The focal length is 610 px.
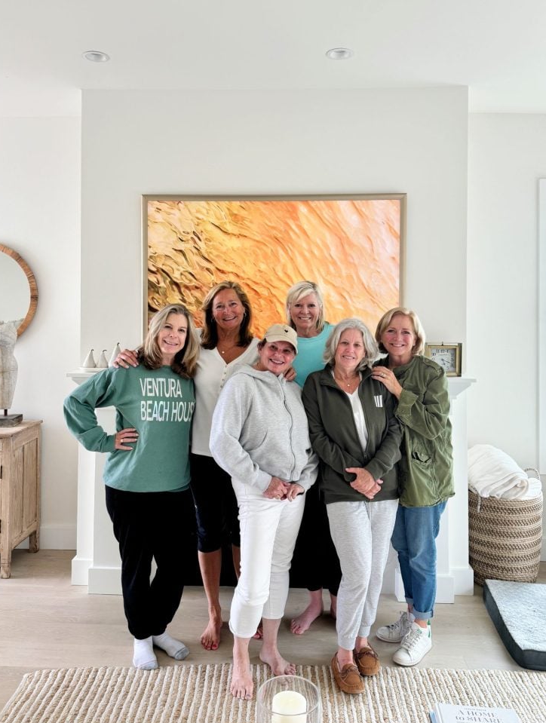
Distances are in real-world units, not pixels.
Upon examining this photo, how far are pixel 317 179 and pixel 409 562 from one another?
1974 millimetres

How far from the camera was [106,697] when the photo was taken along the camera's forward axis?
225 centimetres

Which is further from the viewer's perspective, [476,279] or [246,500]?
[476,279]

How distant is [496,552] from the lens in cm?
326

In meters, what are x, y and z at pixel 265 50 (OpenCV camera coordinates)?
(-0.03, -1.43, 2.79)

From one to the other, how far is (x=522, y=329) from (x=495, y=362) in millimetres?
256

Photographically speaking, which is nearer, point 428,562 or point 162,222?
point 428,562

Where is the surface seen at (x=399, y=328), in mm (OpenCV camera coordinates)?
(519, -137, 2507)

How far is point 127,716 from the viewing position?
2.14m

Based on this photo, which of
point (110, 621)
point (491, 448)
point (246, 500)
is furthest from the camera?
point (491, 448)

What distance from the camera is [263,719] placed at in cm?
124

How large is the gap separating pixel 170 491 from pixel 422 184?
205 cm

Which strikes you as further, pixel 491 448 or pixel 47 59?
pixel 491 448

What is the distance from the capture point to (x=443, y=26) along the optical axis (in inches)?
100

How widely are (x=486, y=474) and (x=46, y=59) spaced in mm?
3070

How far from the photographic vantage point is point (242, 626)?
2267 mm

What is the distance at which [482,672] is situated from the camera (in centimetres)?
245

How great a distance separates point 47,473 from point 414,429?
2419mm

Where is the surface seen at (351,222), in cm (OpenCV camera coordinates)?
(42, -74, 327)

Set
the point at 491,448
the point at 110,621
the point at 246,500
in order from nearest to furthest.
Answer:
1. the point at 246,500
2. the point at 110,621
3. the point at 491,448

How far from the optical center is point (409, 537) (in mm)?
2541

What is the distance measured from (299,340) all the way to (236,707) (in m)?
1.41

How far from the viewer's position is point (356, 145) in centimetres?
324
